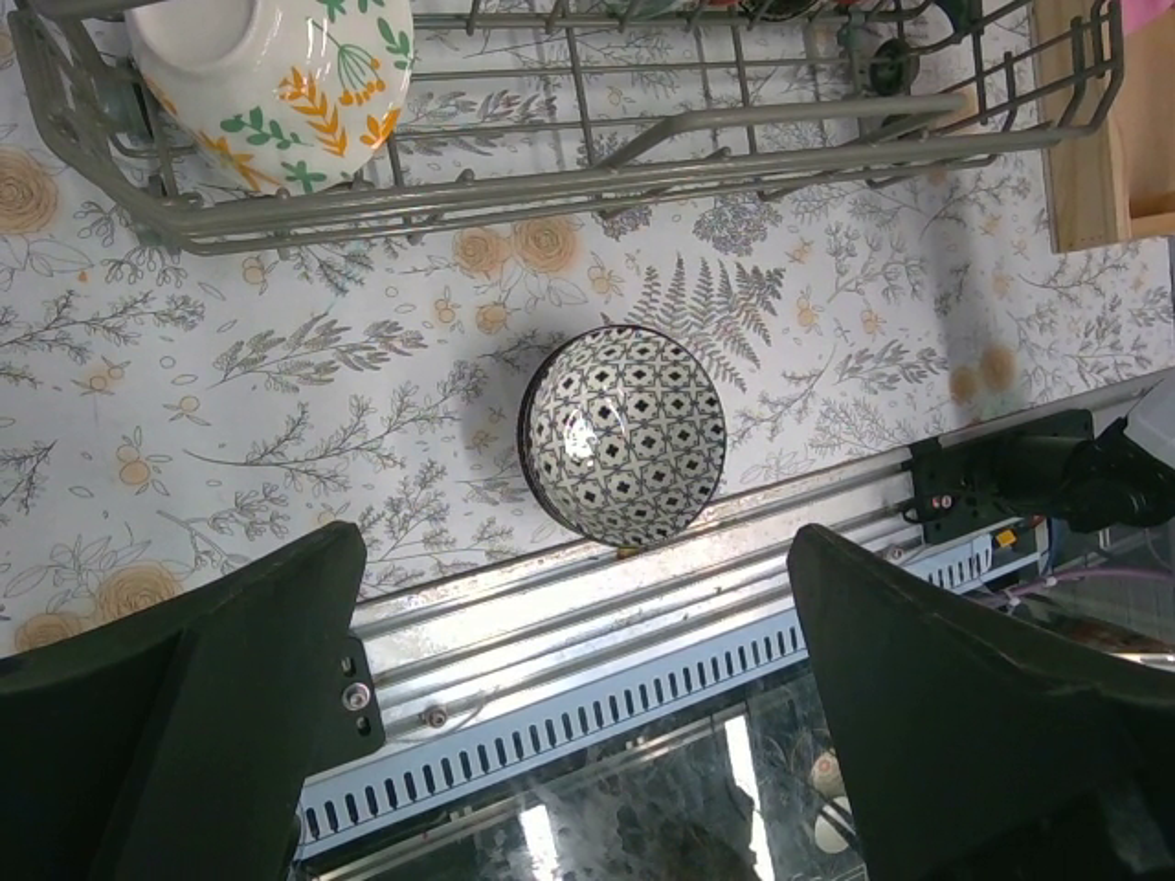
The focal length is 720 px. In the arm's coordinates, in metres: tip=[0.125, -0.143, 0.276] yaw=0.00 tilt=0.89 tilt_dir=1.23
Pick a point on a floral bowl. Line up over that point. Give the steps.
Floral bowl: pixel (287, 90)
Where the gripper would land: (397, 458)
Error right in the picture ≈ -0.054 m
Error up in the picture ≈ 0.147 m
Picture right, in the arm's axes = (cos(yaw), sin(yaw)) = (cos(0.00), sin(0.00)) = (1.000, 0.000)
Picture up, in the arm's axes = (-sin(yaw), cos(yaw)) = (0.000, 1.000)
Move = error right · picture right + error up · picture up = -0.054 · (1.000, 0.000) + 0.147 · (0.000, 1.000) = (-0.054, 0.147) m
Target = tip + move = (0.125, -0.143) + (-0.054, 0.147) = (0.071, 0.004) m
Distance to move = √((-0.054)² + 0.147²) = 0.157 m
Lined up to begin with (within 0.02 m)? 0.157 ≥ 0.02, so no
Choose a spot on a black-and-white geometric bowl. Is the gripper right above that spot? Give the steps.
Black-and-white geometric bowl: pixel (621, 426)
Where the gripper would land: (397, 458)
Error right in the picture ≈ 0.102 m
Error up in the picture ≈ 0.019 m
Picture right, in the arm's axes = (cos(yaw), sin(yaw)) = (cos(0.00), sin(0.00)) = (1.000, 0.000)
Picture up, in the arm's axes = (-sin(yaw), cos(yaw)) = (0.000, 1.000)
Move = error right · picture right + error up · picture up = 0.102 · (1.000, 0.000) + 0.019 · (0.000, 1.000) = (0.102, 0.019) m
Target = tip + move = (0.125, -0.143) + (0.102, 0.019) = (0.227, -0.124) m
Distance to move = √(0.102² + 0.019²) = 0.104 m
Lined up (within 0.02 m)? 0.104 ≥ 0.02, so no
